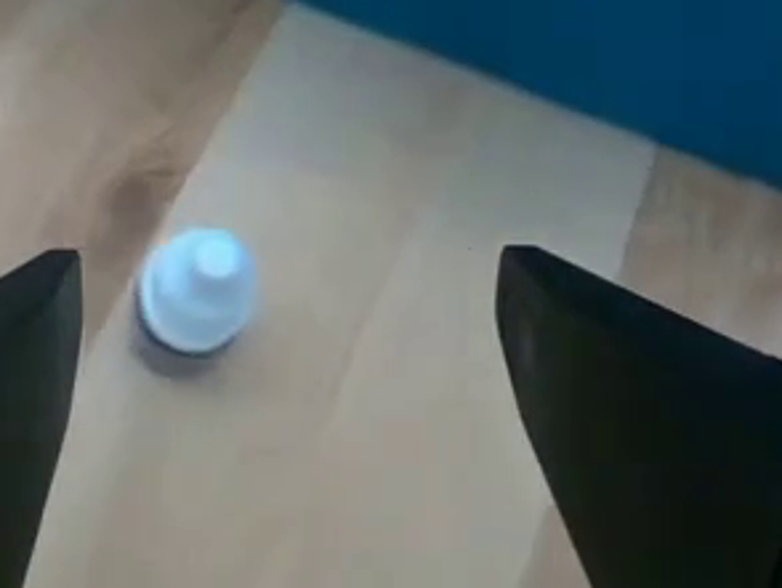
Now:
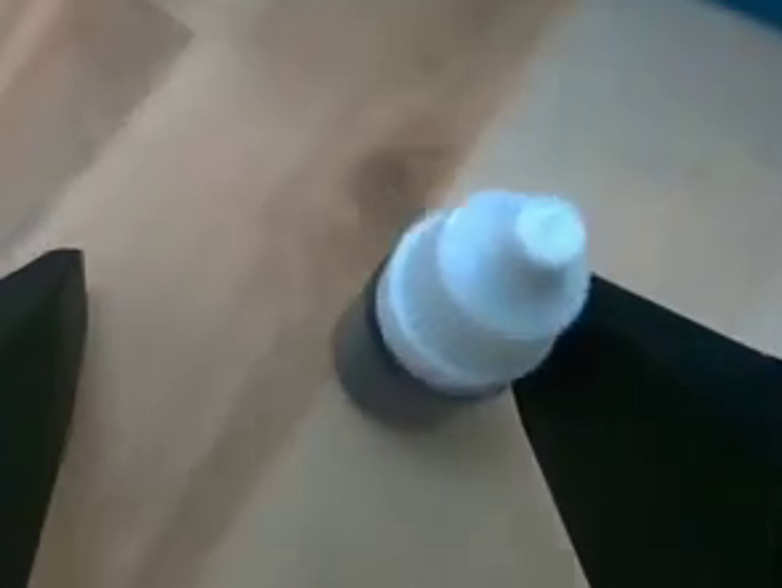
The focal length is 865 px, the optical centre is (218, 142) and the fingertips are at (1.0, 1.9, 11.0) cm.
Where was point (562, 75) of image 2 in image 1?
[263, 99]
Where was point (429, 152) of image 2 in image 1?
[163, 172]
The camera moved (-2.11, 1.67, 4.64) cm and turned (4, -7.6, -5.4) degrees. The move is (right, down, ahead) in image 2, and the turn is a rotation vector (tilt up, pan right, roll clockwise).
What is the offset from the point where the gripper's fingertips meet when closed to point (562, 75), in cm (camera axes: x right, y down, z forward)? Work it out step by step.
Match in image 1: (263, 99)
Lens distortion: small
With the camera's turn undone = (263, 99) rotated by (-4, 7.6, 5.4) degrees = (380, 169)
Disparity in x = 380 - 562 = -182 px
Pixels from centre = 380 - 218 = 162 px
Depth = (focal length × move right - pixels from centre × move ahead) / disparity = (865 × (-2.11) - 162 × 4.64) / (-182) = (-1825.15 - 751.68) / (-182) = -2576.83 / (-182) = 14.2 cm
Right of the camera = (x - centre x) × depth / focal length = (562 - 218) × 14.2 / 865 = 5.6 cm
Down from the camera = (y - centre y) × depth / focal length = (75 - 142) × 14.2 / 865 = -1.1 cm
From the fingertips = (right, down, depth) - fingertips = (5.6, -1.1, 14.2) - (1.0, 1.9, 11.0) = (4.6, -3.0, 3.2) cm
Between the fingers? no
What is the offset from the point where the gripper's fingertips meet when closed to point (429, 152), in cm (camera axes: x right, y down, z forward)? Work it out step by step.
Match in image 1: (163, 172)
Lens distortion: small
With the camera's turn undone = (163, 172) rotated by (-4, 7.6, 5.4) degrees = (272, 233)
Disparity in x = 272 - 429 = -157 px
Pixels from centre = 272 - 218 = 54 px
Depth = (focal length × move right - pixels from centre × move ahead) / disparity = (865 × (-2.11) - 54 × 4.64) / (-157) = (-1825.15 - 250.56) / (-157) = -2075.71 / (-157) = 13.2 cm
Right of the camera = (x - centre x) × depth / focal length = (429 - 218) × 13.2 / 865 = 3.2 cm
Down from the camera = (y - centre y) × depth / focal length = (152 - 142) × 13.2 / 865 = 0.2 cm
From the fingertips = (right, down, depth) - fingertips = (3.2, 0.2, 13.2) - (1.0, 1.9, 11.0) = (2.2, -1.7, 2.2) cm
Between the fingers? no
